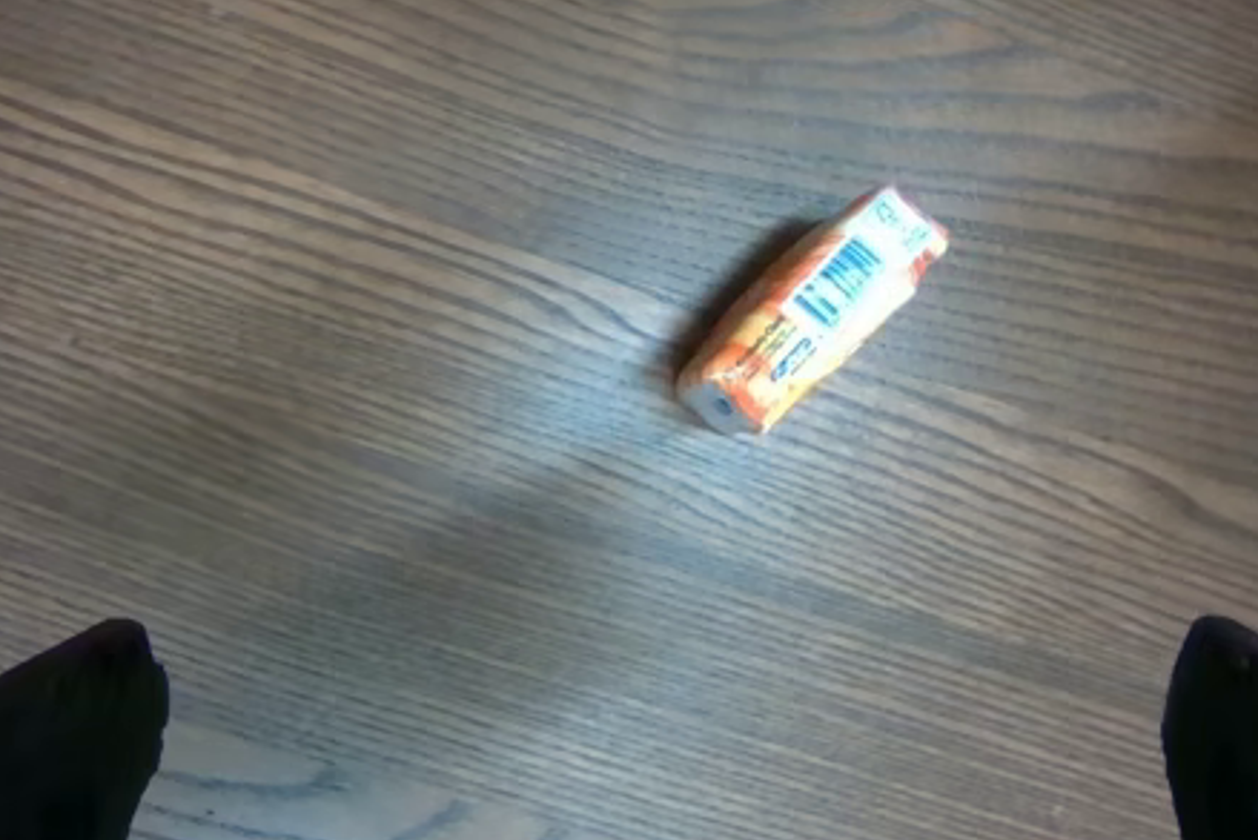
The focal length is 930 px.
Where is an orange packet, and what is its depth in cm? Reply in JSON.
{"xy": [835, 285], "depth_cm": 24.7}
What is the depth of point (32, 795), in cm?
7.5
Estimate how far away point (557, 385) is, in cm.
28.6
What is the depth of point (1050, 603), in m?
0.30
